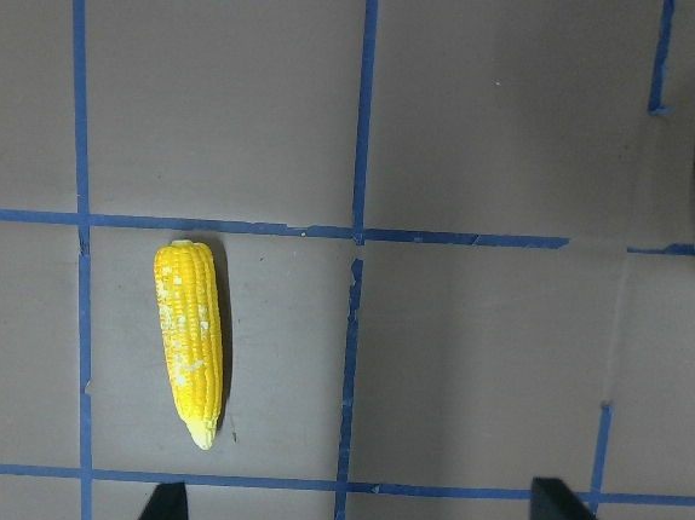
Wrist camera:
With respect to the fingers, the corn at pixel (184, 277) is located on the left.
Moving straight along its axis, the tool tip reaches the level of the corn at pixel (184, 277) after 11 in.
